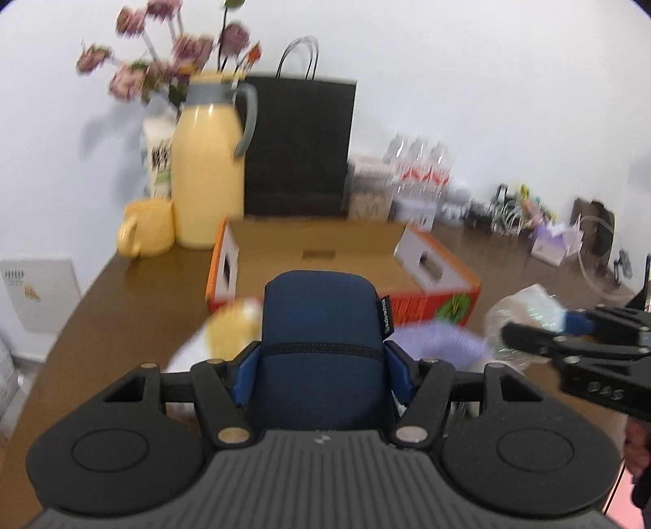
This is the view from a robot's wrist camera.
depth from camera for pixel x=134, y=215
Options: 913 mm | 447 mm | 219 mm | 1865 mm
447 mm
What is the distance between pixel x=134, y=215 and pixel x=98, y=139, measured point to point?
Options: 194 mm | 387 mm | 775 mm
387 mm
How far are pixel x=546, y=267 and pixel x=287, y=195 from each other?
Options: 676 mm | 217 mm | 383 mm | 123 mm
676 mm
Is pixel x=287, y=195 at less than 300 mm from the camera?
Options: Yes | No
No
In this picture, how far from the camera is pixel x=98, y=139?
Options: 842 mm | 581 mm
581 mm
